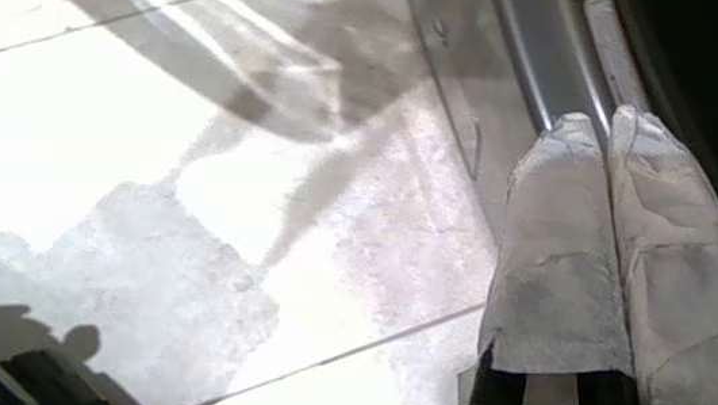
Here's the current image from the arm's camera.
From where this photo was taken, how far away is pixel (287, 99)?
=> 0.772 m
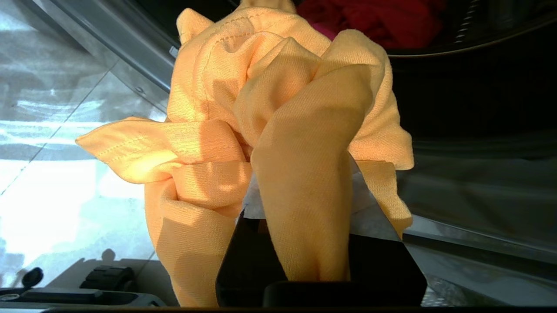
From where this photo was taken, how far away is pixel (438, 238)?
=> 0.496 m
